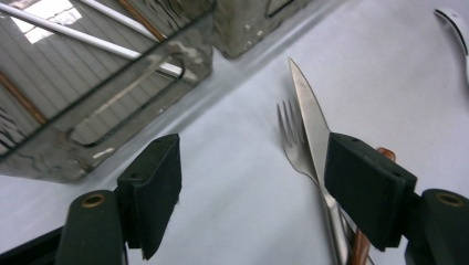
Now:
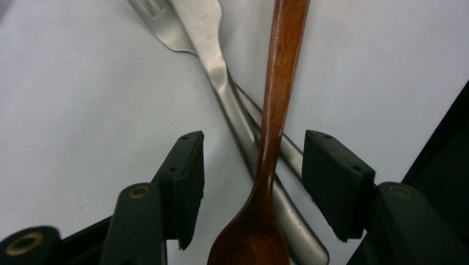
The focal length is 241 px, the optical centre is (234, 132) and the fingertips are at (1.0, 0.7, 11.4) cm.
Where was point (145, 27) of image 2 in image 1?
[282, 151]
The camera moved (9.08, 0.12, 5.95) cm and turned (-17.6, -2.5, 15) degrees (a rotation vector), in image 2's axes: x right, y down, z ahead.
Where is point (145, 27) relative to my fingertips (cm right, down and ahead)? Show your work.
Same point in image 1: (282, 151)
Lens distortion: small
Without the rotation = (282, 151) rotated by (17.6, 2.5, -15) degrees = (288, 61)
Disparity in x = 288 - 145 = 143 px
Pixels from centre = 288 - 234 = 54 px
Depth = (focal length * move right - pixels from centre * move ahead) / disparity = (241 * 9.08 - 54 * 5.95) / 143 = (2188.28 - 321.3) / 143 = 1866.98 / 143 = 13.1 cm
Right of the camera = (x - centre x) * depth / focal length = (145 - 234) * 13.1 / 241 = -4.8 cm
Down from the camera = (y - centre y) * depth / focal length = (27 - 132) * 13.1 / 241 = -5.7 cm
Offset = (right, down, depth) - fingertips = (-4.8, -5.7, 13.1) - (1.0, 0.7, 11.4) = (-5.8, -6.4, 1.7) cm
Between the fingers? no
